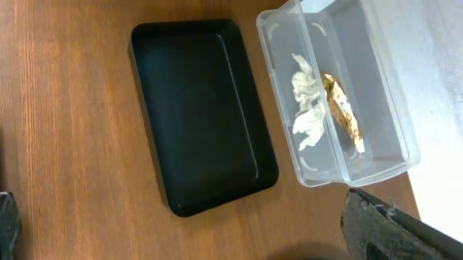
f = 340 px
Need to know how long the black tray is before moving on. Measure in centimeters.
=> 28.2 cm
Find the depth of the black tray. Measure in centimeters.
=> 52.1 cm
